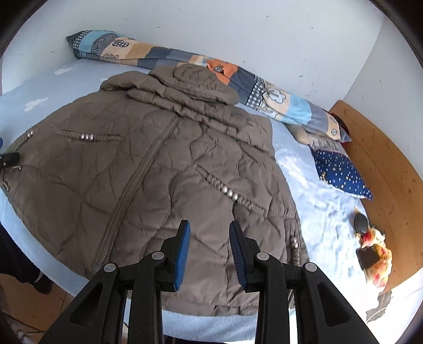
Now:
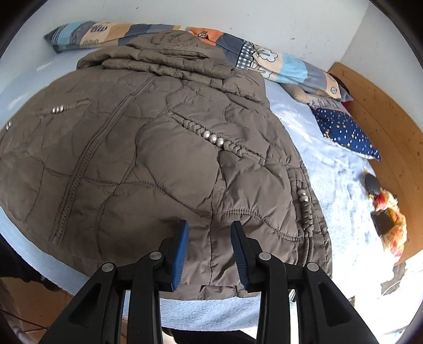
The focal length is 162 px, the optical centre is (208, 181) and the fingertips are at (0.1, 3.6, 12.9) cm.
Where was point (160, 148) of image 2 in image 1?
[192, 202]
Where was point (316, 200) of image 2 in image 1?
[304, 245]
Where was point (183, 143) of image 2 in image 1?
[208, 199]
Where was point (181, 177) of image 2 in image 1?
[208, 227]
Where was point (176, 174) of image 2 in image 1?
[204, 224]
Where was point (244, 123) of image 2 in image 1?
[253, 178]
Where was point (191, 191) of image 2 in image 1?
[215, 238]
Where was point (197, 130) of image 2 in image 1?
[217, 185]
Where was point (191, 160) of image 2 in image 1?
[214, 213]
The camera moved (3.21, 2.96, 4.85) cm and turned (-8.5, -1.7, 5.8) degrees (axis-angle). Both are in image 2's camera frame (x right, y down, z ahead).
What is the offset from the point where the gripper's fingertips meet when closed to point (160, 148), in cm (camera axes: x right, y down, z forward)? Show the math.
In image 1: (192, 202)
Lens distortion: small
With the camera's turn undone = (192, 202) rotated by (8.5, 1.7, -5.8) degrees = (198, 179)
Shift in x = 198 − 160 = 38 px
Pixels from centre = 198 − 208 = -10 px
Depth = (focal length × move right − pixels from centre × move ahead) / shift = (162 × 3.21 − (-10) × 4.85) / 38 = (520.02 − (-48.5)) / 38 = 568.52 / 38 = 15.0 cm
Right of the camera ≈ -4.6 cm
Down from the camera ≈ -3.2 cm
From the fingertips = (right, down, depth) − fingertips = (-4.6, -3.2, 15.0) − (0.1, 3.6, 12.9) = (-4.7, -6.8, 2.1) cm
Between the fingers? no
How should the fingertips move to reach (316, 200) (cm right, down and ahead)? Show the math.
In image 1: (304, 245)
Lens distortion: too large to triangulate
Estimated depth ≈ 16.4 cm
Right of the camera ≈ 13.0 cm
Down from the camera ≈ 2.3 cm
From the fingertips = (right, down, depth) − fingertips = (13.0, 2.3, 16.4) − (0.1, 3.6, 12.9) = (12.9, -1.3, 3.5) cm
Between the fingers? no
